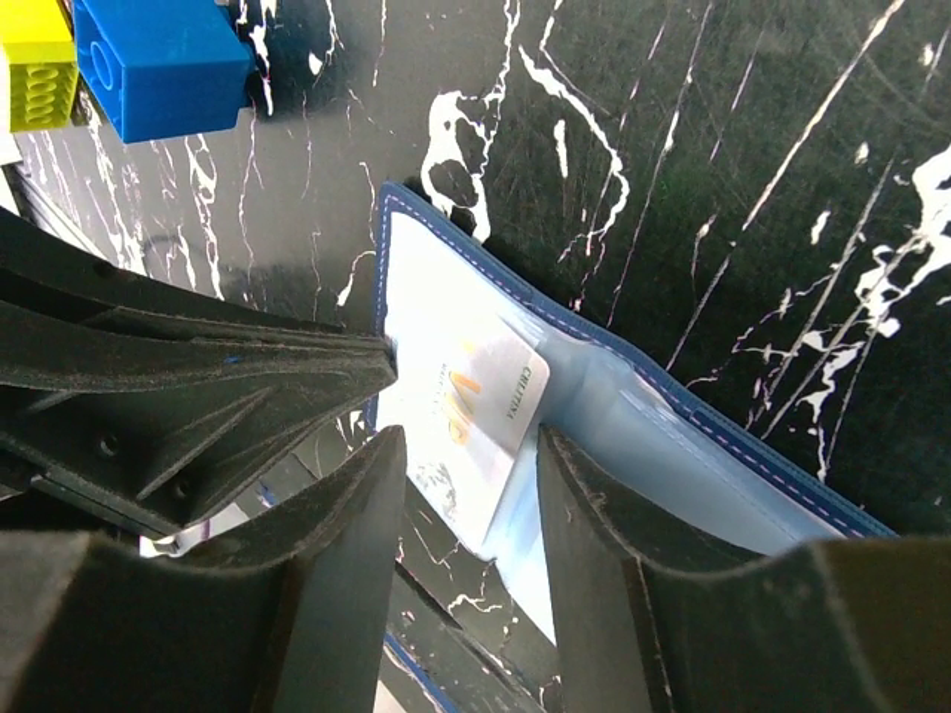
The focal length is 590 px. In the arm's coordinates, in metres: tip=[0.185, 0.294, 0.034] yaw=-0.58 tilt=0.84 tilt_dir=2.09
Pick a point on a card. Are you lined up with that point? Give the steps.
Card: at (491, 404)
Spot straight below the gripper: (493, 425)
Offset right in the picture ≈ -0.002 m
Offset up in the picture ≈ 0.006 m
Picture right, in the arm's axes = (cos(yaw), sin(yaw)) = (cos(-0.58), sin(-0.58)) = (0.836, -0.548)
Picture up, in the arm's axes = (-sin(yaw), cos(yaw)) = (0.548, 0.836)
Move = offset right × picture right + offset up × picture up = -0.002 × (0.836, -0.548) + 0.006 × (0.548, 0.836) = (0.002, 0.006) m
Target = tip + move = (0.185, 0.294) + (0.002, 0.006) = (0.187, 0.300) m
Distance to move = √(0.002² + 0.006²) = 0.006 m
Lined up (within 0.02 m)? 0.006 < 0.02, so yes
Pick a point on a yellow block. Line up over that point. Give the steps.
Yellow block: at (33, 67)
Spot straight below the gripper: (493, 425)
Offset right in the picture ≈ -0.304 m
Offset up in the picture ≈ 0.075 m
Picture right, in the arm's axes = (cos(yaw), sin(yaw)) = (cos(-0.58), sin(-0.58)) = (0.836, -0.548)
Picture up, in the arm's axes = (-sin(yaw), cos(yaw)) = (0.548, 0.836)
Move = offset right × picture right + offset up × picture up = -0.304 × (0.836, -0.548) + 0.075 × (0.548, 0.836) = (-0.213, 0.229) m
Target = tip + move = (0.185, 0.294) + (-0.213, 0.229) = (-0.028, 0.523) m
Distance to move = √((-0.213)² + 0.229²) = 0.313 m
Lined up already (within 0.02 m)? 0.313 ≥ 0.02, so no
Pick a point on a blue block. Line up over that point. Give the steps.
Blue block: at (158, 61)
Spot straight below the gripper: (493, 425)
Offset right in the picture ≈ -0.112 m
Offset up in the picture ≈ 0.083 m
Picture right, in the arm's axes = (cos(yaw), sin(yaw)) = (cos(-0.58), sin(-0.58)) = (0.836, -0.548)
Picture up, in the arm's axes = (-sin(yaw), cos(yaw)) = (0.548, 0.836)
Move = offset right × picture right + offset up × picture up = -0.112 × (0.836, -0.548) + 0.083 × (0.548, 0.836) = (-0.048, 0.131) m
Target = tip + move = (0.185, 0.294) + (-0.048, 0.131) = (0.137, 0.425) m
Distance to move = √((-0.048)² + 0.131²) = 0.140 m
Lined up already (within 0.02 m)? 0.140 ≥ 0.02, so no
